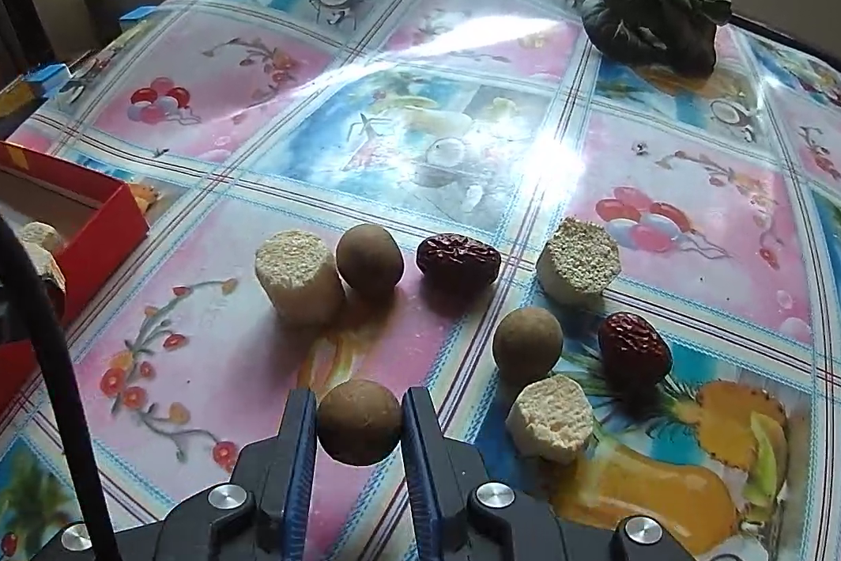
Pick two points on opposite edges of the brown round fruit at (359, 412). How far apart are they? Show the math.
Actual size ≈ 2.1 cm
Endpoints: (359, 379), (359, 465)
Size in pixels = 465 - 379 = 86 px
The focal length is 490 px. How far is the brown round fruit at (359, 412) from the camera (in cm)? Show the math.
Distance = focal length * actual size / size in pixels = 490 * 2.1 / 86 = 12.0 cm
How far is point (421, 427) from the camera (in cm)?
10.0
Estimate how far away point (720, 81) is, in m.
0.265
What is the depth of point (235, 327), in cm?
17.9
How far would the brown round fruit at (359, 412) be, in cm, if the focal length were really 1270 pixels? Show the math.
Distance = focal length * actual size / size in pixels = 1270 * 2.1 / 86 = 31.0 cm
